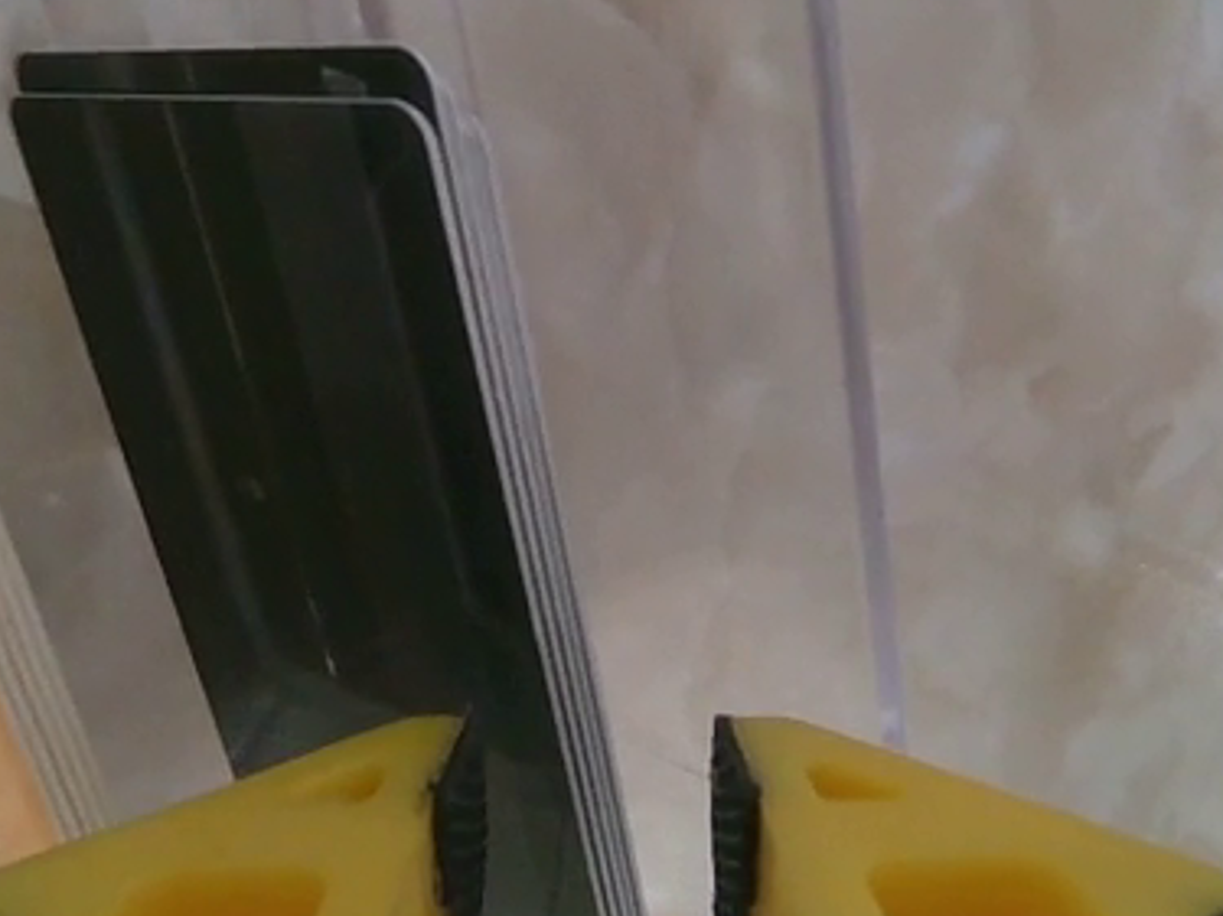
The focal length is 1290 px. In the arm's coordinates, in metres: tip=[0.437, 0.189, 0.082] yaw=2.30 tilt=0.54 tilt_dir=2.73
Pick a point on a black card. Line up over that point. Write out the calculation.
Black card: at (304, 444)
Spot straight below the gripper: (576, 750)
Offset right in the image ≈ -0.014 m
Offset up in the image ≈ 0.022 m
Image right, in the arm's axes = (cos(yaw), sin(yaw)) = (cos(2.30), sin(2.30)) = (-0.666, 0.746)
Image up, in the arm's axes = (-sin(yaw), cos(yaw)) = (-0.746, -0.666)
Move = offset right × image right + offset up × image up = -0.014 × (-0.666, 0.746) + 0.022 × (-0.746, -0.666) = (-0.007, -0.025) m
Goal = tip + move = (0.437, 0.189) + (-0.007, -0.025) = (0.430, 0.164) m
Distance to move = √((-0.007)² + (-0.025)²) = 0.026 m
Already lined up (within 0.02 m)? 0.026 ≥ 0.02, so no
